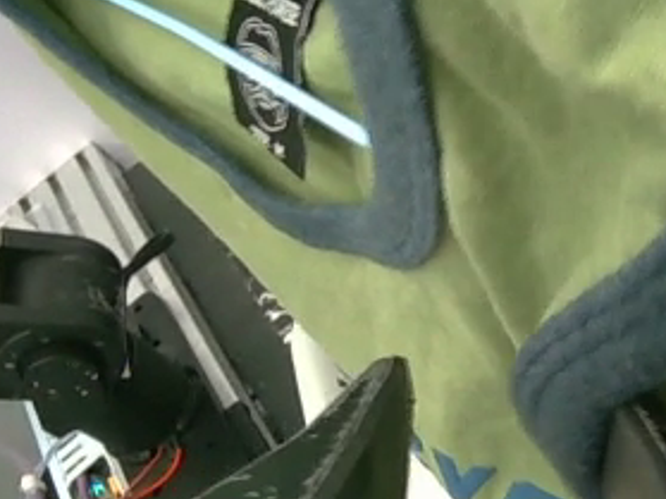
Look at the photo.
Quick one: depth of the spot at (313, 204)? 22.9 centimetres from the camera.
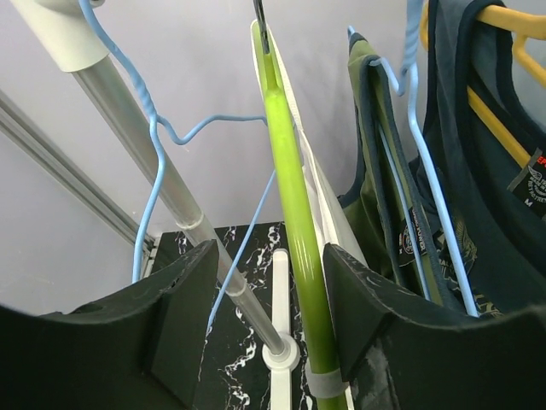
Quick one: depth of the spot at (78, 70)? 15.6 centimetres from the camera.
